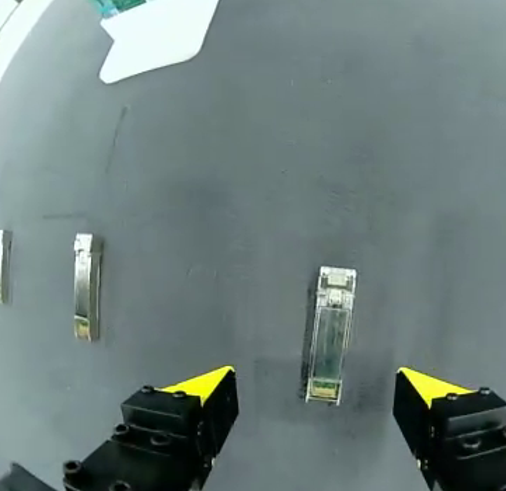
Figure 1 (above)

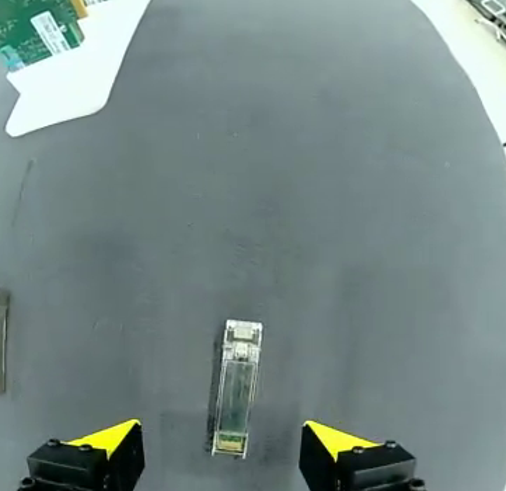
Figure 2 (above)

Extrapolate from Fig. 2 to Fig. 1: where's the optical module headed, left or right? right
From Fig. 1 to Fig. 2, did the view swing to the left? no
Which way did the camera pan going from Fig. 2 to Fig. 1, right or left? left
